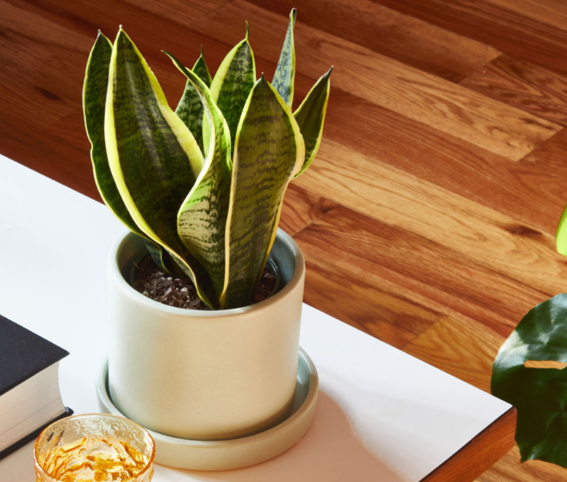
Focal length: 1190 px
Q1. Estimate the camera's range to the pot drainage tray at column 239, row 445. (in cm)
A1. 85.2 centimeters.

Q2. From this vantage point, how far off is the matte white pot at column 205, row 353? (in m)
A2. 0.803 meters.

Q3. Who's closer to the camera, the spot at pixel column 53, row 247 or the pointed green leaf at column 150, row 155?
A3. The pointed green leaf at column 150, row 155.

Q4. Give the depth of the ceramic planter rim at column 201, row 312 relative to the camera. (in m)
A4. 0.789 meters.

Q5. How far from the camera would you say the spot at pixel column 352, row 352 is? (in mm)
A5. 999 millimeters.

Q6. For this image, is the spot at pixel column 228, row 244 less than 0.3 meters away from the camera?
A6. No.

